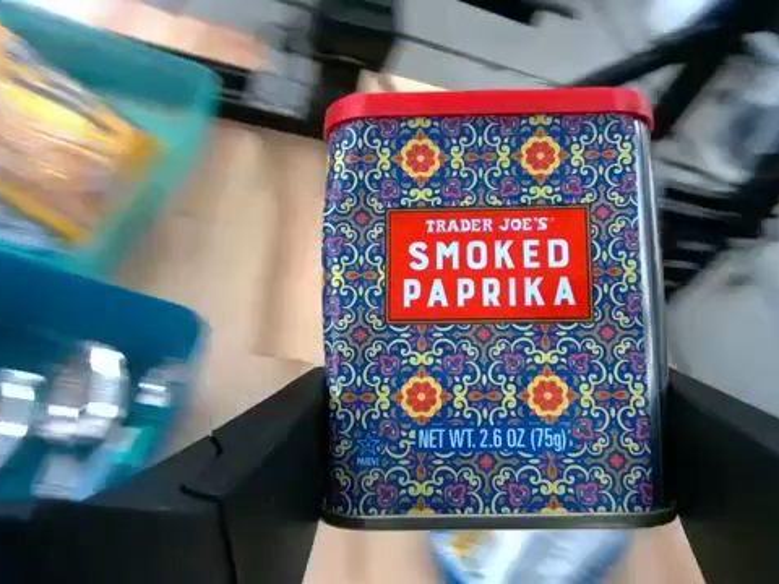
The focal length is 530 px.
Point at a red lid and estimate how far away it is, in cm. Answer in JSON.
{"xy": [578, 99], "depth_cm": 9.4}
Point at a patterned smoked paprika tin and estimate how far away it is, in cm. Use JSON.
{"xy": [495, 281], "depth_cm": 9.2}
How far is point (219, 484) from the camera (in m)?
0.06
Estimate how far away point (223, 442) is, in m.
0.07
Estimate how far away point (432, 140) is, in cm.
9.4
